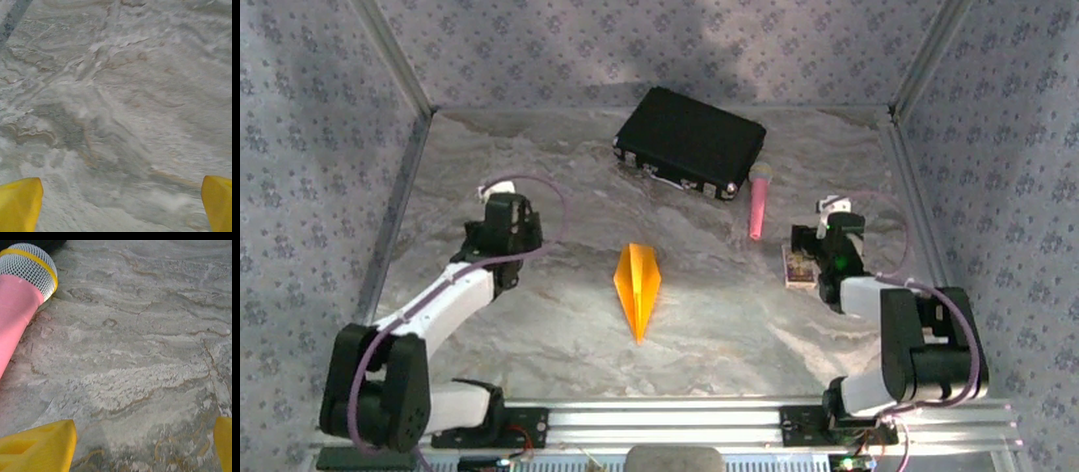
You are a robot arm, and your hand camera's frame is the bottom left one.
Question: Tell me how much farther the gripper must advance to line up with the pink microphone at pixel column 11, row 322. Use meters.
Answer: 0.080

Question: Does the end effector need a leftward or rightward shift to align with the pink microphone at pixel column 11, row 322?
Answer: left

